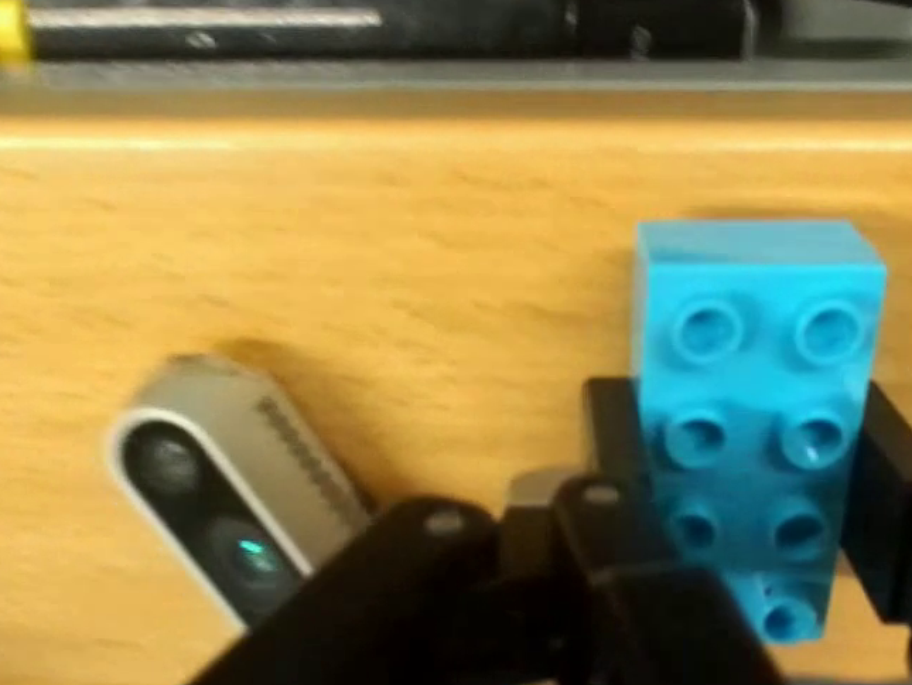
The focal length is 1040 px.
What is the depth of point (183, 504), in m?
0.160
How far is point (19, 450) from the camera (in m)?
0.187
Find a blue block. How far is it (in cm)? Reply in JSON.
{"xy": [757, 289], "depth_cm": 14.1}
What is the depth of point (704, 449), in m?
0.150
